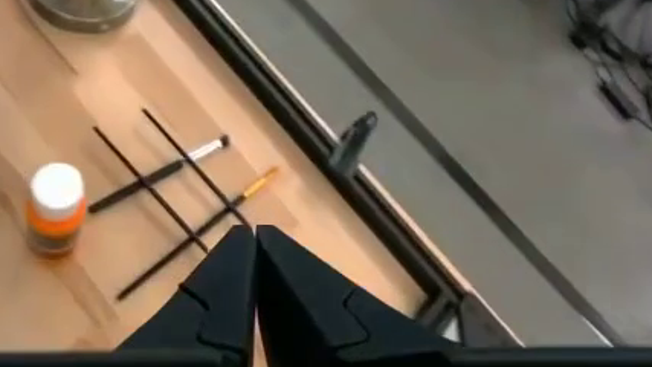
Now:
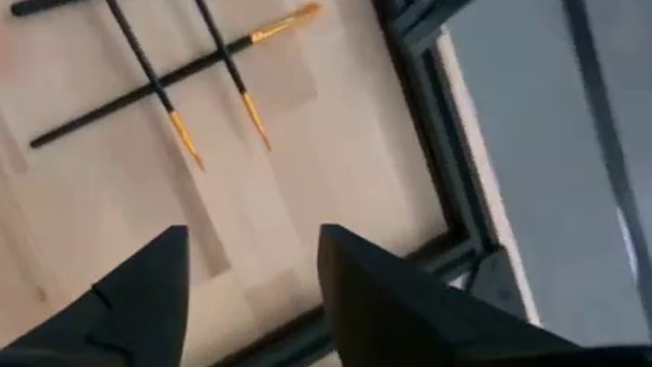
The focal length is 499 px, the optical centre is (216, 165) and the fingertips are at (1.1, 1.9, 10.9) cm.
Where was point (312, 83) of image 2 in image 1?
[292, 215]
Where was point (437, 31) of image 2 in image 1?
[355, 161]
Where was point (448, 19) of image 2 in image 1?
[359, 152]
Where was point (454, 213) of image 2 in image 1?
[425, 280]
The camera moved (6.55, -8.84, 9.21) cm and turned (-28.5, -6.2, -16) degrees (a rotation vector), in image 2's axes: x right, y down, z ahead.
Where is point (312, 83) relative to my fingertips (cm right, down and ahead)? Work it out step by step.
Same point in image 1: (292, 215)
Lens distortion: small
With the camera's turn undone = (292, 215) rotated by (28.5, 6.2, 16) degrees = (375, -13)
Shift in y = -13 − 83 = -96 px
Pixels from centre = -13 − 165 = -178 px
Depth = (focal length × move down − pixels from centre × move ahead) / shift = (499 × (-8.84) − (-178) × 9.21) / (-96) = (-4411.16 − (-1639.38)) / (-96) = -2771.78 / (-96) = 28.9 cm
Right of the camera = (x − centre x) × depth / focal length = (312 − 216) × 28.9 / 499 = 5.6 cm
Down from the camera = (y − centre y) × depth / focal length = (83 − 165) × 28.9 / 499 = -4.7 cm
From the fingertips = (right, down, depth) − fingertips = (5.6, -4.7, 28.9) − (1.1, 1.9, 10.9) = (4.5, -6.6, 18.0) cm
Between the fingers? no
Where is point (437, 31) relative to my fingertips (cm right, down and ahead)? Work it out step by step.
Same point in image 1: (355, 161)
Lens distortion: small
With the camera's turn undone = (355, 161) rotated by (28.5, 6.2, 16) degrees = (470, -56)
Shift in y = -56 − 31 = -87 px
Pixels from centre = -56 − 165 = -221 px
Depth = (focal length × move down − pixels from centre × move ahead) / shift = (499 × (-8.84) − (-221) × 9.21) / (-87) = (-4411.16 − (-2035.41)) / (-87) = -2375.75 / (-87) = 27.3 cm
Right of the camera = (x − centre x) × depth / focal length = (437 − 216) × 27.3 / 499 = 12.1 cm
Down from the camera = (y − centre y) × depth / focal length = (31 − 165) × 27.3 / 499 = -7.3 cm
From the fingertips = (right, down, depth) − fingertips = (12.1, -7.3, 27.3) − (1.1, 1.9, 10.9) = (11.0, -9.2, 16.4) cm
Between the fingers? no
